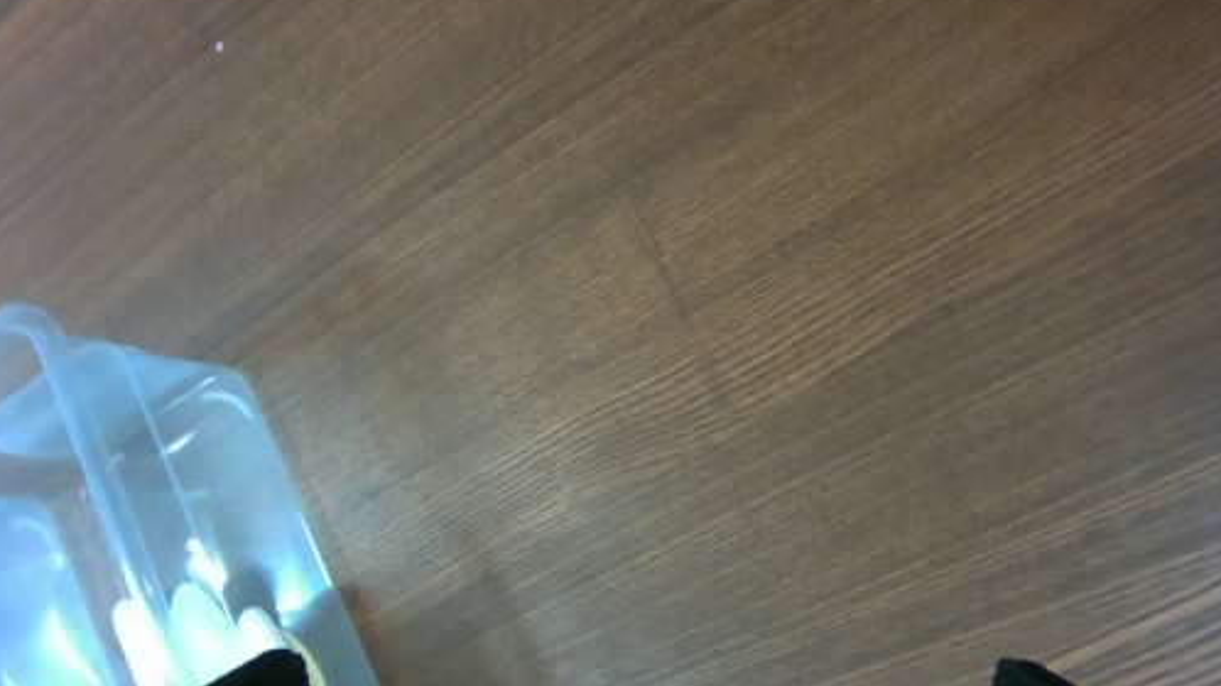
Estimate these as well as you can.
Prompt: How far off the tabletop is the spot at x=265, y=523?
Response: Its height is 0 mm.

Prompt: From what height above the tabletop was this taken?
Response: The camera is at 293 mm.

